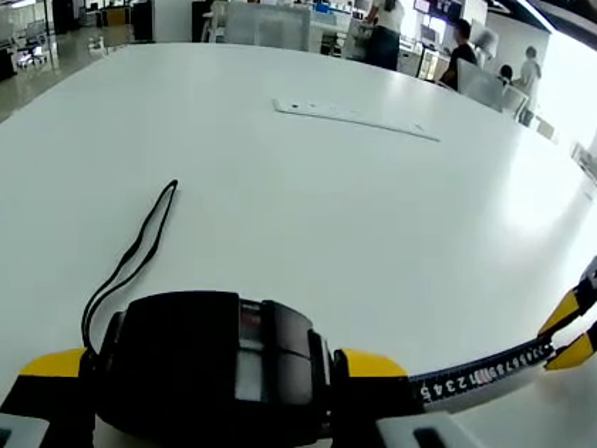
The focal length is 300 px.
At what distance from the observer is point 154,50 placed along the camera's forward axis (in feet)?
2.255

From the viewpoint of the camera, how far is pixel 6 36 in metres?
2.410

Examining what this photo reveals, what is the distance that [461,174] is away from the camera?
1.301ft

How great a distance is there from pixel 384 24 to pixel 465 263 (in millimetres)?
2784

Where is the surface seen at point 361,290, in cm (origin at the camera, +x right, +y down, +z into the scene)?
(4.6, 4.6, 20.4)

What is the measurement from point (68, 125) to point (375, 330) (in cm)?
41.7

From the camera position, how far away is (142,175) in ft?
0.807

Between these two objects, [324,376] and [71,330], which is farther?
[71,330]

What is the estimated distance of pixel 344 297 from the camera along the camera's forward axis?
196mm

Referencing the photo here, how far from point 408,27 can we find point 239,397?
3.729 meters

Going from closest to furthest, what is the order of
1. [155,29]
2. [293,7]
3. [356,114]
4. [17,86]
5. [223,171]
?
[223,171], [356,114], [293,7], [17,86], [155,29]

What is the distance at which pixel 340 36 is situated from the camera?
10.023 feet

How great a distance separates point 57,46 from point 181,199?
5967 millimetres

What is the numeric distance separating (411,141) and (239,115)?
0.267 metres

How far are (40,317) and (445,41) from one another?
3.900 m

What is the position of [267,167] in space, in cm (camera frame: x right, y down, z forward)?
(-3.0, -5.7, 29.4)

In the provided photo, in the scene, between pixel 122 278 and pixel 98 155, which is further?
pixel 98 155

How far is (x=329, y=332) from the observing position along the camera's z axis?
0.574 ft

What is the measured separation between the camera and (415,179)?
34.3 centimetres

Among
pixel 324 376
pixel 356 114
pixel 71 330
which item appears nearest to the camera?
pixel 324 376

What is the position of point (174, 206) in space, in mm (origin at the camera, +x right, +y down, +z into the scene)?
(-99, -14, 225)

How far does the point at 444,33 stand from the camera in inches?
105.22
